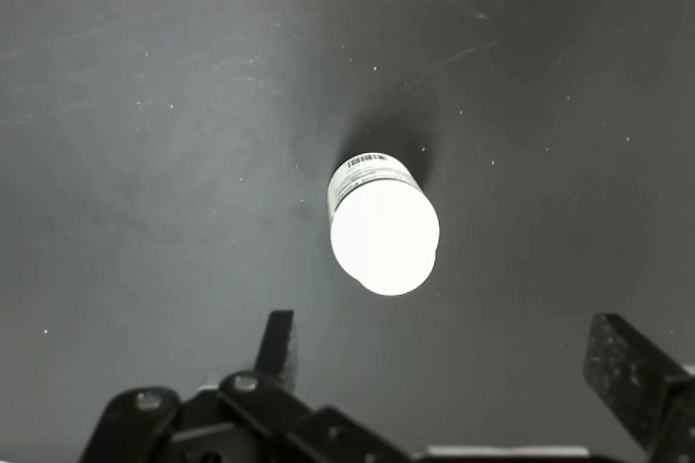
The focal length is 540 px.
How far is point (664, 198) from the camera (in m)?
0.362
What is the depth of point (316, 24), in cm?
30.5
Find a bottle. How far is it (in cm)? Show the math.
Pixel: (385, 233)
Edges: (330, 228), (438, 219)
Size in pixels = sqrt((438 - 330)**2 + (228 - 219)**2) = 108 px
Actual size ~ 5.5 cm
Depth = focal length * actual size / size in pixels = 540 * 5.5 / 108 = 27.5 cm
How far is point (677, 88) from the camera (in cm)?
33.3
